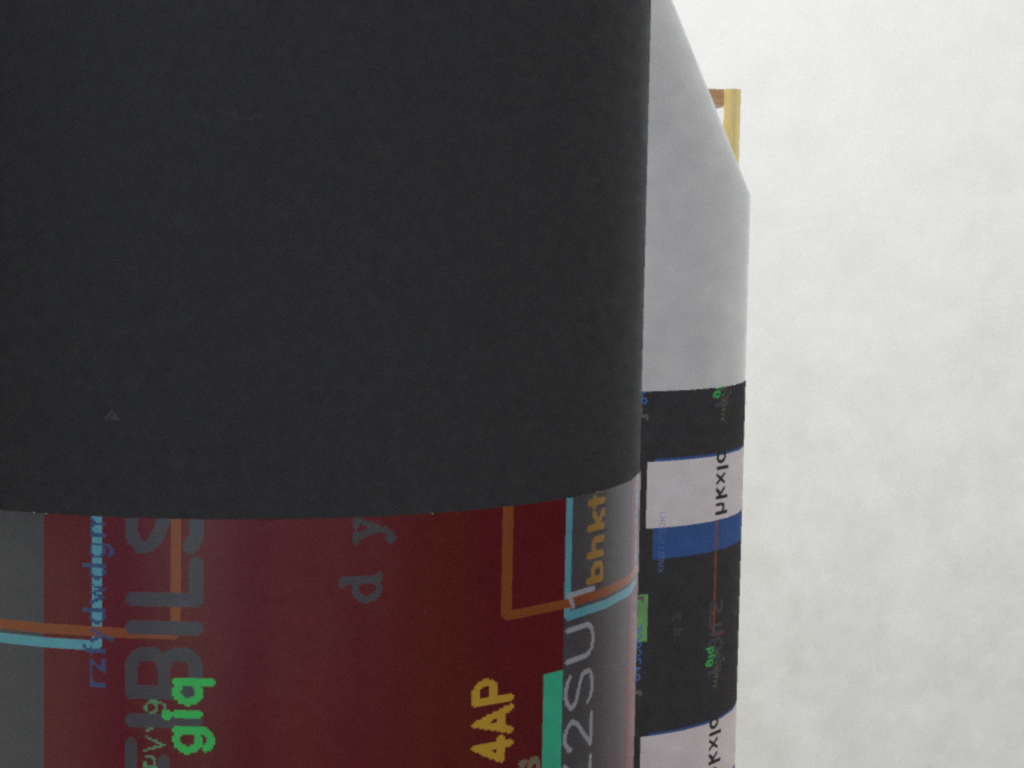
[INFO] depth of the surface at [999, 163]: 2.4 m.
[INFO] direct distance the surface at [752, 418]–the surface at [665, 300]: 2.1 m.
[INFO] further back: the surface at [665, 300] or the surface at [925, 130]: The surface at [925, 130].
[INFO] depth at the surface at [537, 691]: 0.2 m.
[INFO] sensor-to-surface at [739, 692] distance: 2.5 m.
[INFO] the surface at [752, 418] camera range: 2.4 m.
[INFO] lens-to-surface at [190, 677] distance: 0.2 m.
